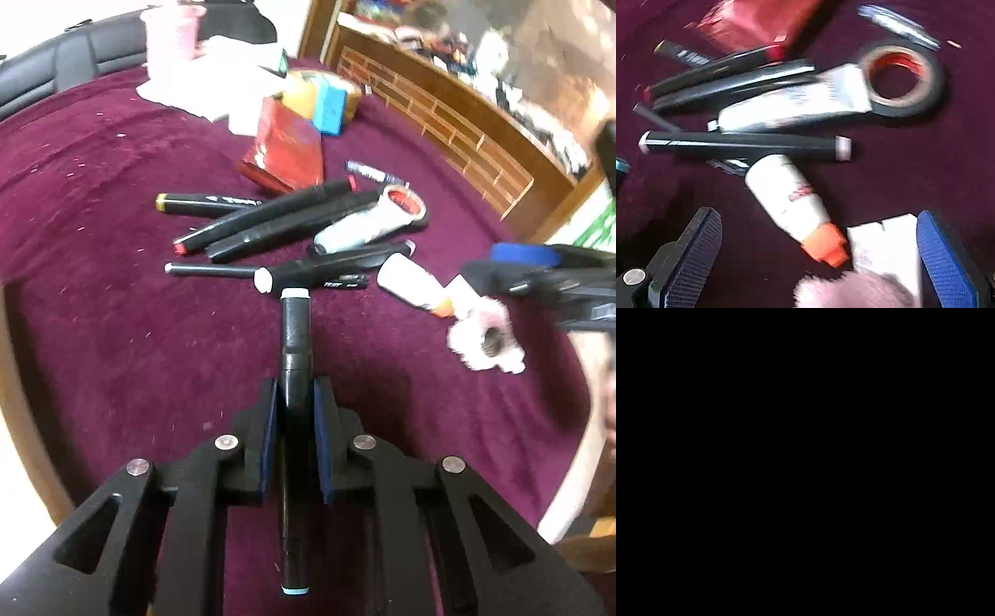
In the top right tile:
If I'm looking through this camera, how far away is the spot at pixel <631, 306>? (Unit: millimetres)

65 millimetres

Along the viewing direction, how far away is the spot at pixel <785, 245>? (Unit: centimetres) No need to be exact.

18 centimetres

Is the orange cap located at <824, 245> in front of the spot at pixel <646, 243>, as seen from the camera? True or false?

True

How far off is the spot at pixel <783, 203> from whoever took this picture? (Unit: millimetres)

167 millimetres

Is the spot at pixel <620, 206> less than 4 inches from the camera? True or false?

False

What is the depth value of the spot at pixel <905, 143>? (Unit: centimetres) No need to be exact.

18 centimetres

